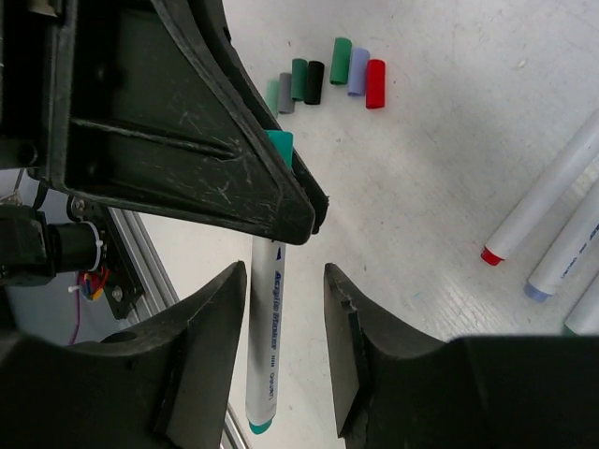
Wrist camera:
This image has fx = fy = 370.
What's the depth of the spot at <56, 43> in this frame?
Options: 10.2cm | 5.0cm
10.2cm

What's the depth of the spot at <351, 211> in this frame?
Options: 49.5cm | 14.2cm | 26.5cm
26.5cm

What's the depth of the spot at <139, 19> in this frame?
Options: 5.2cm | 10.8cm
10.8cm

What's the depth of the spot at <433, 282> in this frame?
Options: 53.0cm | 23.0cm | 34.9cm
23.0cm

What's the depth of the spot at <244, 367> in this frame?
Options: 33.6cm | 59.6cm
33.6cm

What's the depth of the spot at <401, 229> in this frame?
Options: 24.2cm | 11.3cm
24.2cm

